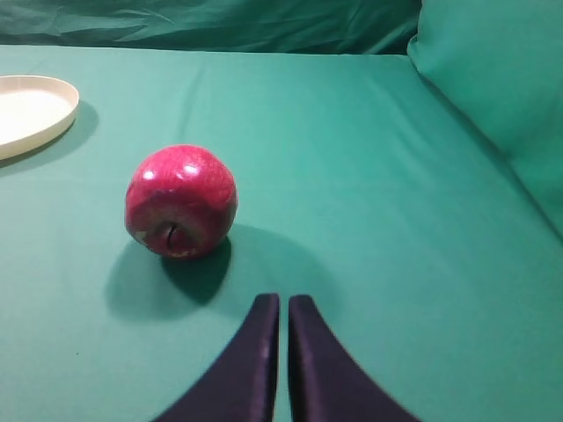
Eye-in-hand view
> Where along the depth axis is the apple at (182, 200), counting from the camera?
Looks like 27.4 centimetres.
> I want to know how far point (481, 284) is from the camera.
30.4 centimetres from the camera.
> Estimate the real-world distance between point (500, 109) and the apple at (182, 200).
Close to 31.7 centimetres.
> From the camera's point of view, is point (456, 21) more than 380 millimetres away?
Yes
